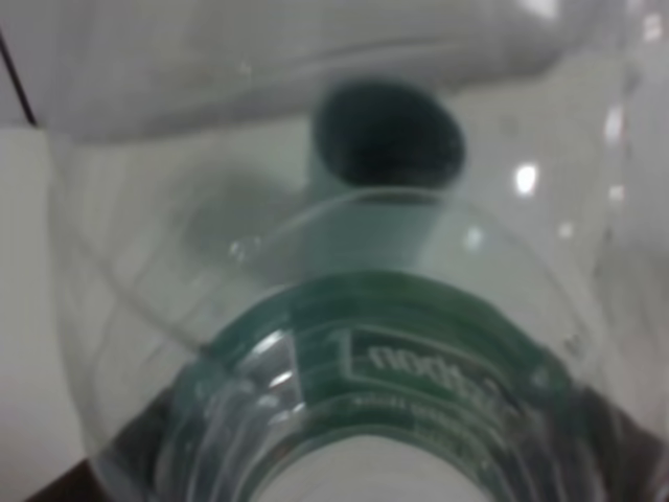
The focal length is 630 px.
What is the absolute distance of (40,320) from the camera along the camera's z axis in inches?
11.54

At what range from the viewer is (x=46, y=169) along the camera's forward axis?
341mm

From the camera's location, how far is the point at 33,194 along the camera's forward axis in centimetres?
33.2

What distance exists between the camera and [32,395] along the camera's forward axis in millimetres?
274

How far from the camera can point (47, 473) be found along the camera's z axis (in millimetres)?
256

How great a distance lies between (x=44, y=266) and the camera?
309 mm

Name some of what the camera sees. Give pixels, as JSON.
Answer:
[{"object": "teal cup", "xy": [389, 158]}, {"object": "bottle", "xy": [345, 396]}]
